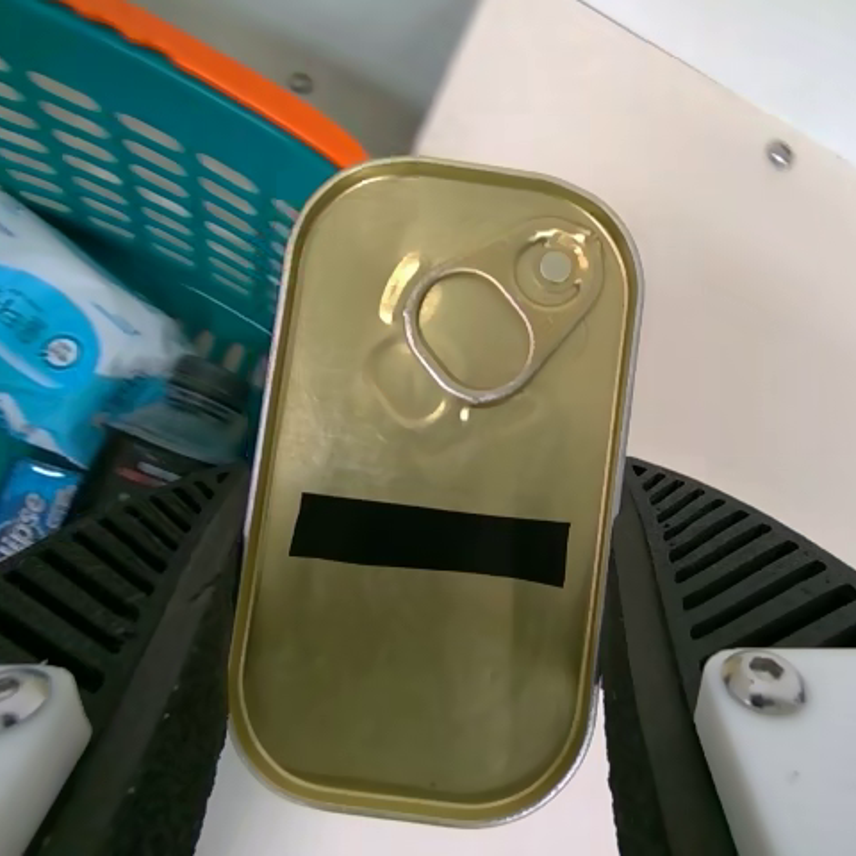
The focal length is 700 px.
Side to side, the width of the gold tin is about 2.3 inches.
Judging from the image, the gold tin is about 4.2 inches long.
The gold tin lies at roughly 4.3 inches from the camera.
